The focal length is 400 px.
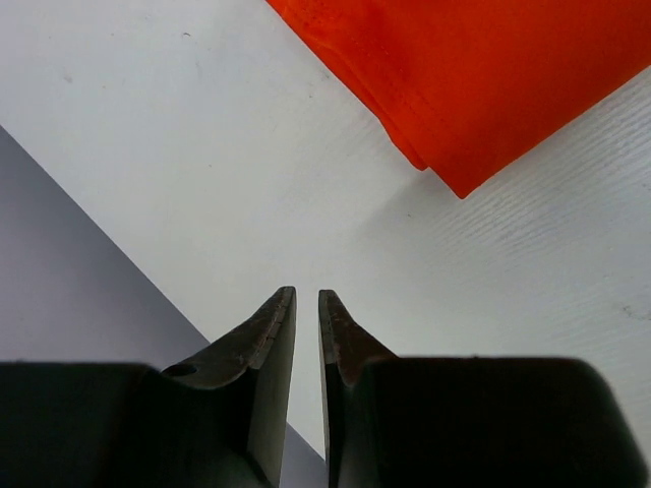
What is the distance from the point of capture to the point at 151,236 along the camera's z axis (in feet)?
1.015

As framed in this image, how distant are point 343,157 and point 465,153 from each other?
6.5 centimetres

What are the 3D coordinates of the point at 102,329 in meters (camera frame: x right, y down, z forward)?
(-0.196, 0.077, 0.339)

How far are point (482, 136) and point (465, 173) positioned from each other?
0.016 meters

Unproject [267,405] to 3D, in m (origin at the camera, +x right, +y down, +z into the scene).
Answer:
(-0.012, 0.034, 0.081)

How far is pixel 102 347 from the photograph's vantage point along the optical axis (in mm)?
334

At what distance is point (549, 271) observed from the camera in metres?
0.188

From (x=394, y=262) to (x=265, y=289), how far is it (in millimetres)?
101

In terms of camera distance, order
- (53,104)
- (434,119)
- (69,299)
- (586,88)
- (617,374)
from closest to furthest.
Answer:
(586,88) → (434,119) → (617,374) → (53,104) → (69,299)

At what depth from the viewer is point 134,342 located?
13.78 inches

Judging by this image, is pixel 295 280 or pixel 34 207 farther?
pixel 34 207

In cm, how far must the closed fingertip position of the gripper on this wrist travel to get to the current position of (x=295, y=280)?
11.5

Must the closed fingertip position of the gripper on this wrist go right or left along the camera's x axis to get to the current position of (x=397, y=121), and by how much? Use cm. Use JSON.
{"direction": "right", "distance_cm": 3.6}

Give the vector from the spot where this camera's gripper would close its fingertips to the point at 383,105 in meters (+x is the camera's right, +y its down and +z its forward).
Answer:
(0.030, -0.076, 0.022)

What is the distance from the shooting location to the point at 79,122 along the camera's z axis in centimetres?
28.2

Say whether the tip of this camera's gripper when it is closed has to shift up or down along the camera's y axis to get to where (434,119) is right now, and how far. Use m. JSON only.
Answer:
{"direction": "up", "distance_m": 0.068}

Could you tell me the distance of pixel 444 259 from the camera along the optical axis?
0.687ft

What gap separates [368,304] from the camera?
0.808ft

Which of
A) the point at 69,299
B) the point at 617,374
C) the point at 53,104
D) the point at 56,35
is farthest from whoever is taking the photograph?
the point at 69,299

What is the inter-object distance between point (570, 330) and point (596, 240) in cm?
5.2

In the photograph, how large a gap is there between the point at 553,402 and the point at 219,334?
1.074 ft

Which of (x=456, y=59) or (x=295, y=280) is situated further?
(x=295, y=280)

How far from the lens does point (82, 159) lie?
0.301 metres

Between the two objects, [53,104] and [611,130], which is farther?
[53,104]

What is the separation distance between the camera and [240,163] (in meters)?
0.237

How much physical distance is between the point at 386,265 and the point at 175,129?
155 millimetres

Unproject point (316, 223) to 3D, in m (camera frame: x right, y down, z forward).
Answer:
(-0.005, -0.011, 0.234)
